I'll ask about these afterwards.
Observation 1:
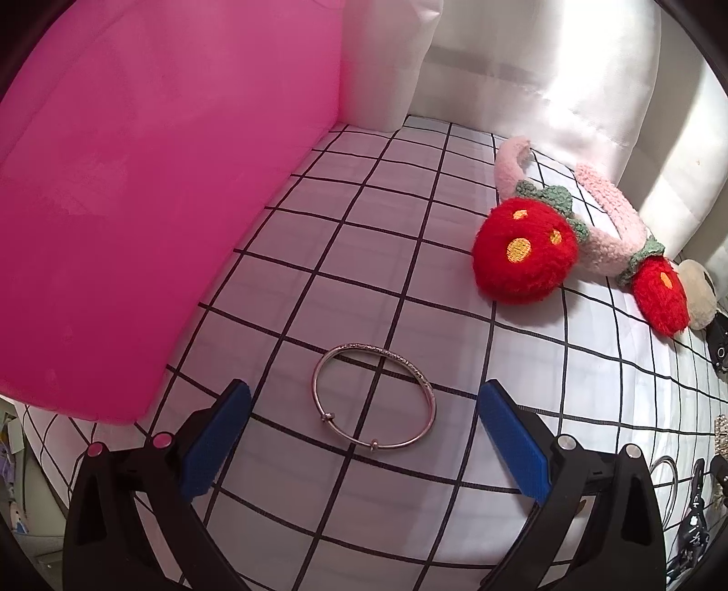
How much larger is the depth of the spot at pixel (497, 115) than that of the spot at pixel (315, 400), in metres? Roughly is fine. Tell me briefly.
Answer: Something like 0.11 m.
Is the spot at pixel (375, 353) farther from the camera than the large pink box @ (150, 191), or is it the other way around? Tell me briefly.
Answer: the spot at pixel (375, 353)
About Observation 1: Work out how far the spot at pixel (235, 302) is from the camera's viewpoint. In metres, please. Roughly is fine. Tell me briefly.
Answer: Close to 0.14 m.
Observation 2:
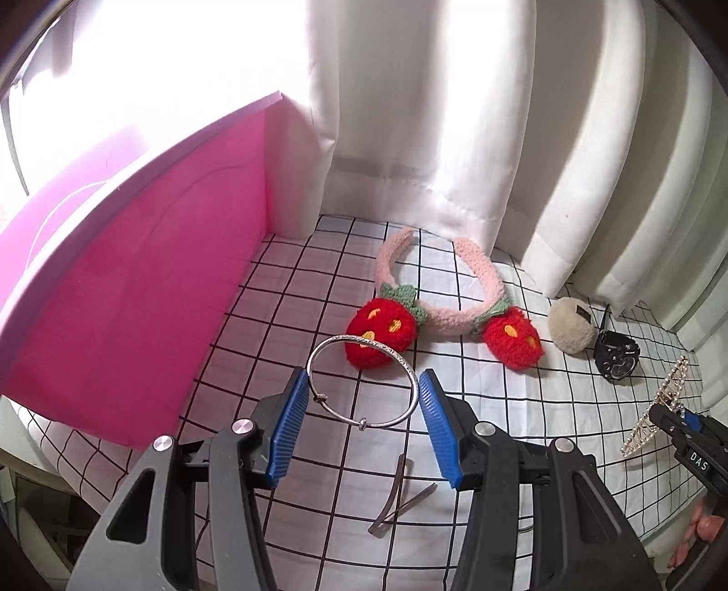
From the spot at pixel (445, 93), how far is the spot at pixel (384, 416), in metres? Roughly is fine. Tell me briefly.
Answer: I get 0.33 m.
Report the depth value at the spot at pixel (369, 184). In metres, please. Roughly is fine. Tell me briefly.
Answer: Looks like 0.35 m.
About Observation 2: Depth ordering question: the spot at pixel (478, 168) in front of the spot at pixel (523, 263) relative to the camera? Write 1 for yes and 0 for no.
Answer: 1
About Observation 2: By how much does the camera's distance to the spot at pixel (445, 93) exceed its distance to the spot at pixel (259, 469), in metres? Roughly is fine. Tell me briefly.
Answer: About 0.17 m.
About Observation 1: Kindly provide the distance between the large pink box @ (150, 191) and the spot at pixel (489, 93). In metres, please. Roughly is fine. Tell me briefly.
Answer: That's roughly 0.30 m.
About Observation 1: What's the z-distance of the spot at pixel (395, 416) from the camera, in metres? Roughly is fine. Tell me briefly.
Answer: That's 0.11 m.
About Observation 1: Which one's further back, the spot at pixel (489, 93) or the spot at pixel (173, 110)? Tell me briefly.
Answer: The farther one is the spot at pixel (489, 93).
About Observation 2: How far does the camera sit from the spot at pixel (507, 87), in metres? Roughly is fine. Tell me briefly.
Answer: About 0.17 m.
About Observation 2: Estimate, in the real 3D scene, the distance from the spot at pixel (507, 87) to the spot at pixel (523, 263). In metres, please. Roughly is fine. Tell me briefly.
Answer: Roughly 0.25 m.
